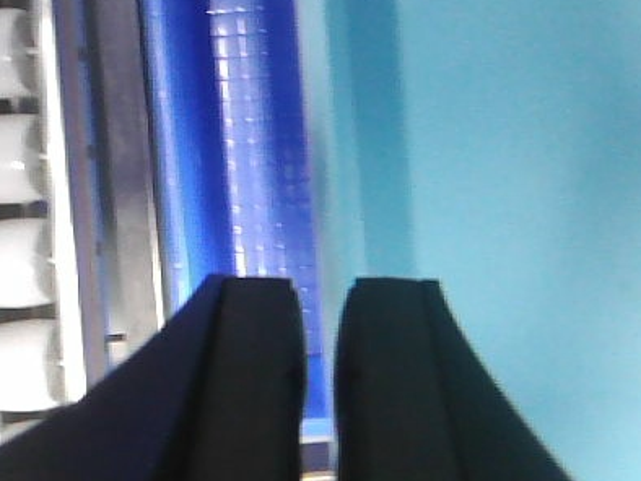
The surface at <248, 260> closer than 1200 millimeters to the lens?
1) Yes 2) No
1)

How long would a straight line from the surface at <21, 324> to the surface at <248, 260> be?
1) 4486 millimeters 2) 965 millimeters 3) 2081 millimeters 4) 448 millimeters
4)

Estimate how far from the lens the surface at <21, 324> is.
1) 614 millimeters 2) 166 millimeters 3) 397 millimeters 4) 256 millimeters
4)

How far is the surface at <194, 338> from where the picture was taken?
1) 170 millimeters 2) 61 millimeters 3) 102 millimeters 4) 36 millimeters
3)

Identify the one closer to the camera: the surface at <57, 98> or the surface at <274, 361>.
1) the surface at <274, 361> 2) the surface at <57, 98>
1)

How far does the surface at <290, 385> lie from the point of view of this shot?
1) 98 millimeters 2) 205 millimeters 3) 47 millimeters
1)

